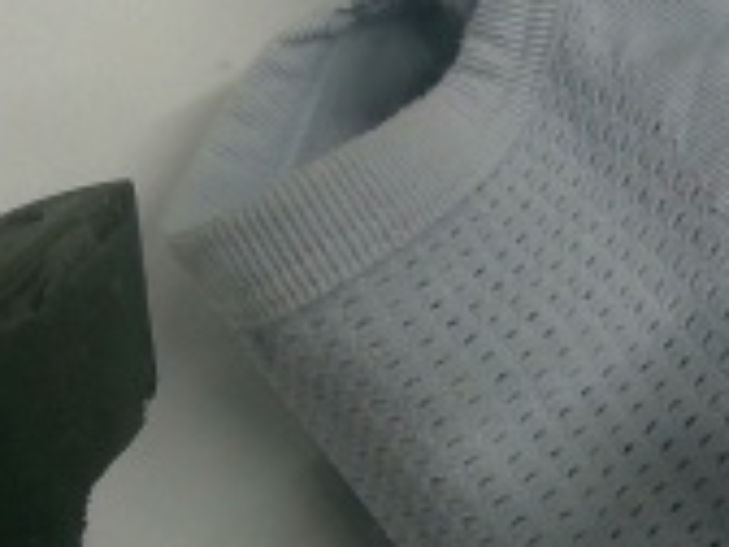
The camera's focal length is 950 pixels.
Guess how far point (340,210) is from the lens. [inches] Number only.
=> 4.5
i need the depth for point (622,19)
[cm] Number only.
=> 13.4
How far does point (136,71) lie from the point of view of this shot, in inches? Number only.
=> 6.6
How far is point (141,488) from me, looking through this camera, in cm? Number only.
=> 13.6
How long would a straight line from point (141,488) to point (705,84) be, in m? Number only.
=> 0.097
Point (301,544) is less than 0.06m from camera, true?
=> No.
